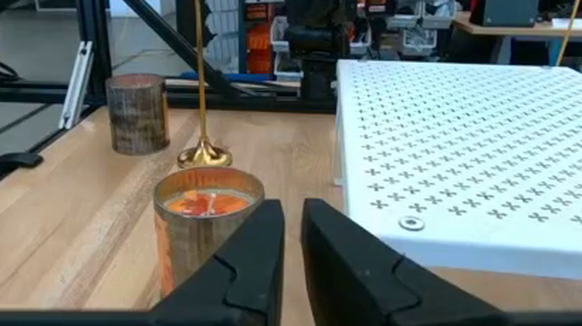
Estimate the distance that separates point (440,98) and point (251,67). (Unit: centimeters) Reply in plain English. The real-world distance between point (440,98) and point (251,67) is approximately 257.4 cm.
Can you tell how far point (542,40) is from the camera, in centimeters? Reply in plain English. Looking through the camera, point (542,40) is about 243.1 cm away.
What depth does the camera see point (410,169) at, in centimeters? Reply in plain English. Point (410,169) appears at a camera distance of 24.3 cm.
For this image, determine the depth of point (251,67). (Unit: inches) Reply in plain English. Measured from the camera, point (251,67) is 112.1 in away.
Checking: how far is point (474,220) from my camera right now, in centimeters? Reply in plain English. The estimated depth of point (474,220) from the camera is 19.9 cm.
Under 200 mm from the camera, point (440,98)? no
